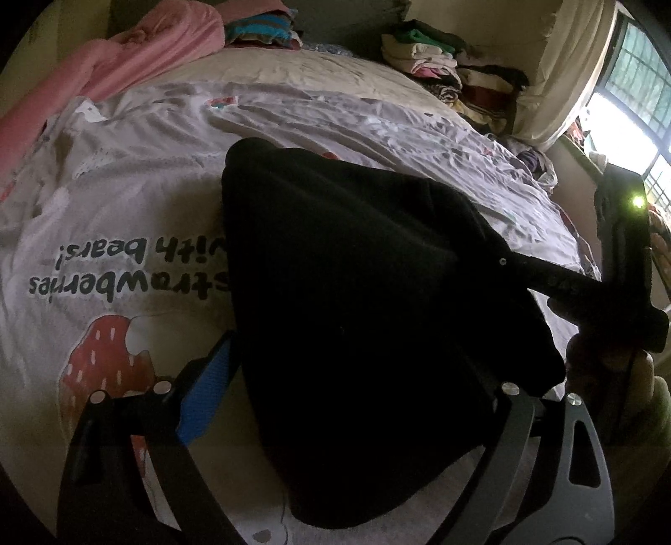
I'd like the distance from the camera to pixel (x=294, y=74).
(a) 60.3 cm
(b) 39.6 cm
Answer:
a
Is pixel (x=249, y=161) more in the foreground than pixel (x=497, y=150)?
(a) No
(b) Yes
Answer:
b
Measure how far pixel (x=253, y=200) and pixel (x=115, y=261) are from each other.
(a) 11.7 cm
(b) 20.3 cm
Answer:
a
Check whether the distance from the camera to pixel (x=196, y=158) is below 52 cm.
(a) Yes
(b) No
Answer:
a
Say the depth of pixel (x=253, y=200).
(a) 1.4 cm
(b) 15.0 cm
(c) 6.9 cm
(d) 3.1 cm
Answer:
b
